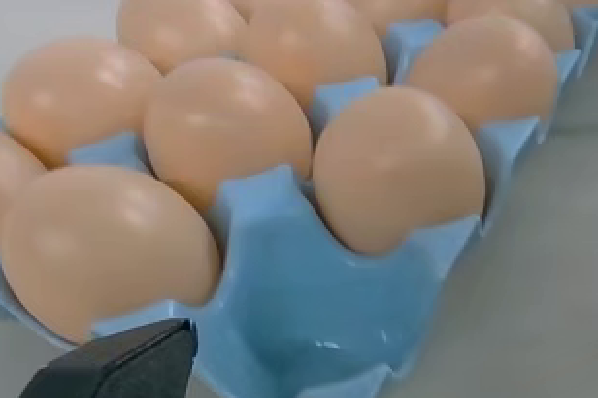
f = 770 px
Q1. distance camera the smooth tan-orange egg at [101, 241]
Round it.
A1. 0.14 m

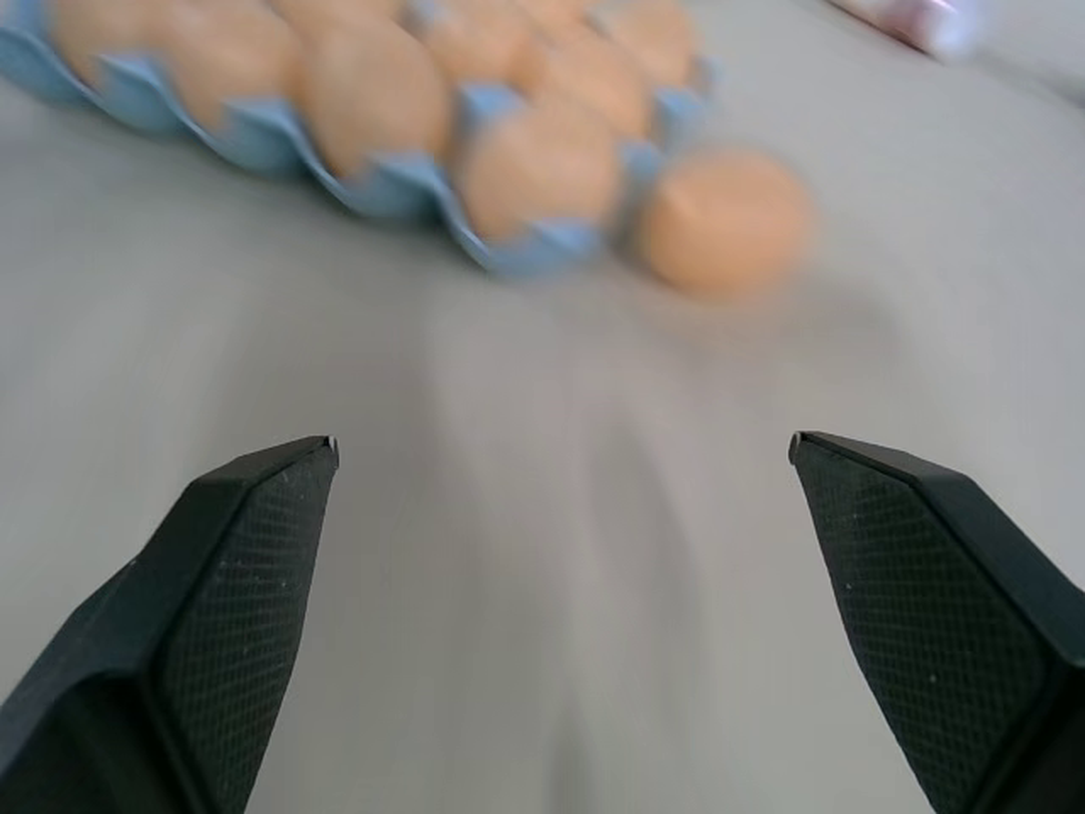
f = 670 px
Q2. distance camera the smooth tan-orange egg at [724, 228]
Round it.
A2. 0.19 m

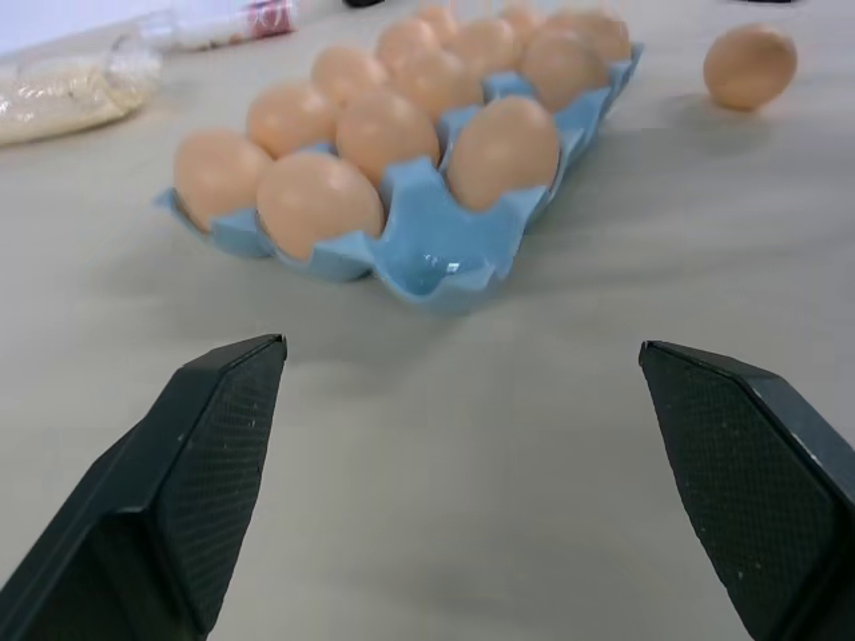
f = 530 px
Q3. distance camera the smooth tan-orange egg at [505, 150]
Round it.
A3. 0.17 m

